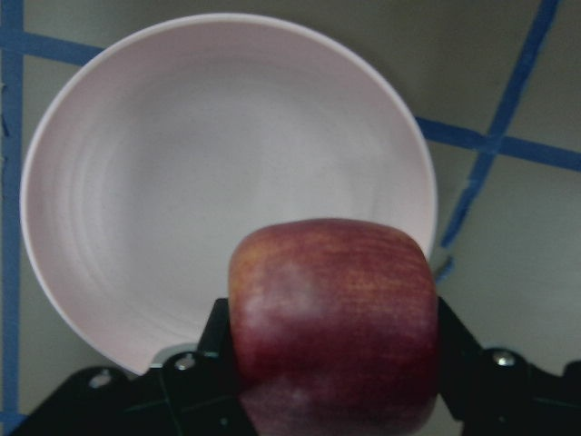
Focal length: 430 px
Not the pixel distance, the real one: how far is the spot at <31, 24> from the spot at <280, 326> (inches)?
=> 7 in
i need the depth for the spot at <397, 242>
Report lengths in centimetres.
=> 14 cm
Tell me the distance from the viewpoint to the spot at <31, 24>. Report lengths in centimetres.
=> 19 cm
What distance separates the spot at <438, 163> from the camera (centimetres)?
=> 23 cm
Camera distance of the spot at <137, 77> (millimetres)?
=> 184 mm
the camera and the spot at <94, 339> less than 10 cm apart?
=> no
